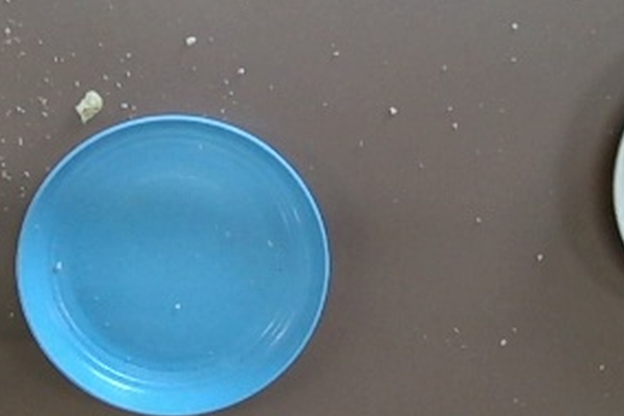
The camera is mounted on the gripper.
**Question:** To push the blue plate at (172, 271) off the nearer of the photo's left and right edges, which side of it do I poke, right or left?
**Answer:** right

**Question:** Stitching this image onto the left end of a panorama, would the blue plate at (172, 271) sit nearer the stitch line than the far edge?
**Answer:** no

